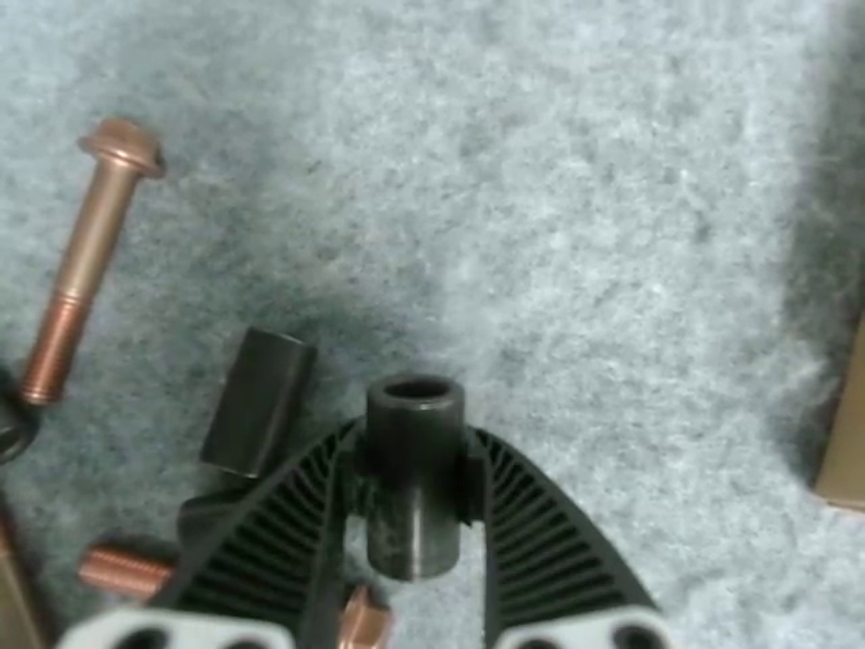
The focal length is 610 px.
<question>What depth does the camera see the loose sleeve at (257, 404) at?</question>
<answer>around 13.9 cm</answer>
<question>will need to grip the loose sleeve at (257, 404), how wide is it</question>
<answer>around 1.7 cm</answer>
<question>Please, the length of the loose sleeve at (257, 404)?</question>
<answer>around 3.3 cm</answer>
